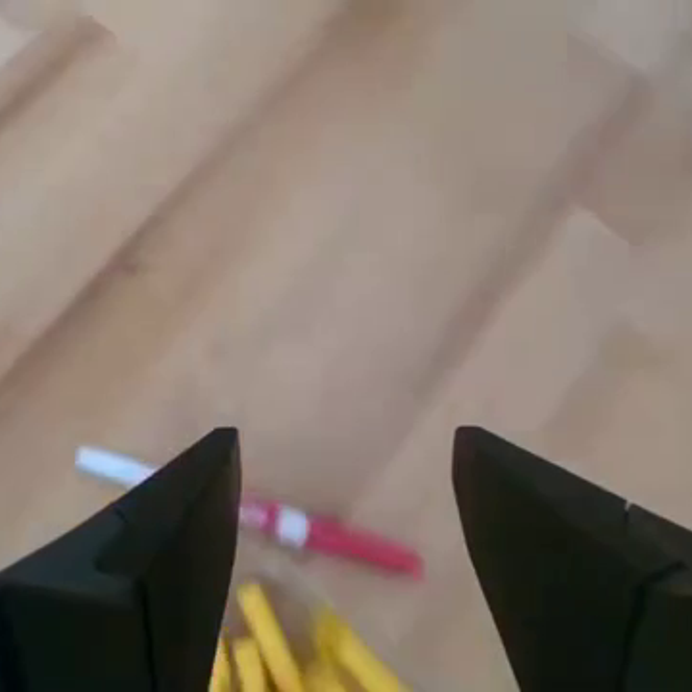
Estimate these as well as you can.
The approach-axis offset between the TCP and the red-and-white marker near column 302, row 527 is 10.5 cm.
